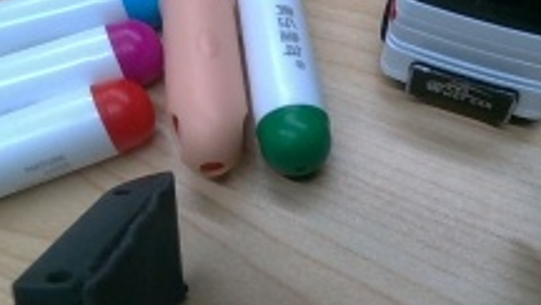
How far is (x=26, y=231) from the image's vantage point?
11.6cm

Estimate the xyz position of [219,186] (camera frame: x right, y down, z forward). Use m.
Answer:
(-0.011, 0.007, 0.118)

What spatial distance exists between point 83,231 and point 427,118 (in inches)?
3.16

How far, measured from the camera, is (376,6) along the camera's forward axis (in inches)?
5.56

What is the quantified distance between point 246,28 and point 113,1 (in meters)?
0.032

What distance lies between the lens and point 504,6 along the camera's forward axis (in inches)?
4.12

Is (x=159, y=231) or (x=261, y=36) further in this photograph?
(x=261, y=36)

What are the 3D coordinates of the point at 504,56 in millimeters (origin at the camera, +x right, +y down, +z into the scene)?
(48, -20, 107)

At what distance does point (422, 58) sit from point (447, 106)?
0.042 ft

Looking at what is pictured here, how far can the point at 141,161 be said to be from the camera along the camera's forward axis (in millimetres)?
123

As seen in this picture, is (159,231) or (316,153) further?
(316,153)

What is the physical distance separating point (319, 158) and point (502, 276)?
43 millimetres

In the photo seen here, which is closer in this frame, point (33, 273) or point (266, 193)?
point (33, 273)

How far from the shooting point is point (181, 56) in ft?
0.376

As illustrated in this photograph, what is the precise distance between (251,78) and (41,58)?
1.76 inches

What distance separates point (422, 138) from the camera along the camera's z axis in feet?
0.394

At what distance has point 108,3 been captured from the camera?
12.8 cm

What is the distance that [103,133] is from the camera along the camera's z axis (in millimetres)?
114

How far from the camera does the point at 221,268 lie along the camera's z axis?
109 millimetres

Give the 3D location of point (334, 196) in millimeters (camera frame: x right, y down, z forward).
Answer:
(14, 9, 115)
